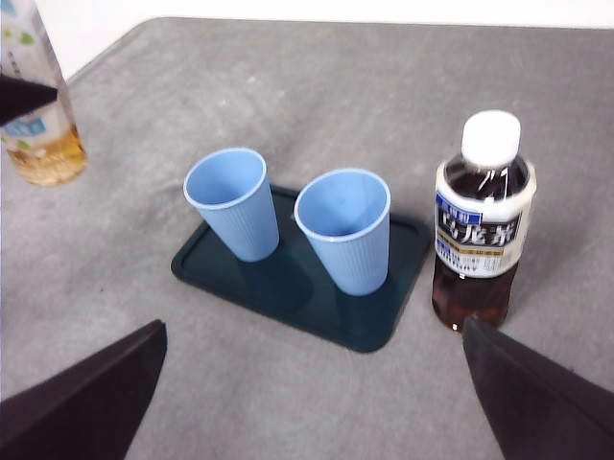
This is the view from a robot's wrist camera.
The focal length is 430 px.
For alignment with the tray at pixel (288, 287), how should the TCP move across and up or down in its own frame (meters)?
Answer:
left by 0.028 and down by 0.148
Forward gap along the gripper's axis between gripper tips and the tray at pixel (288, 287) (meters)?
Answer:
0.291
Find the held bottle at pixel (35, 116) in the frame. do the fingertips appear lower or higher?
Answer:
lower
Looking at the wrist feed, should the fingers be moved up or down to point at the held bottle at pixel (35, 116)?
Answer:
up
